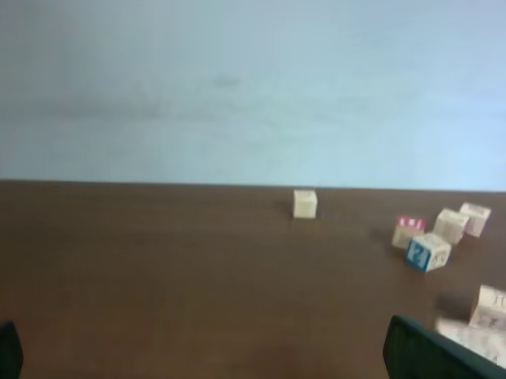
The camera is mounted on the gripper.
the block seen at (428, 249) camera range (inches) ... 16.2
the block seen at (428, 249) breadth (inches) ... 1.8
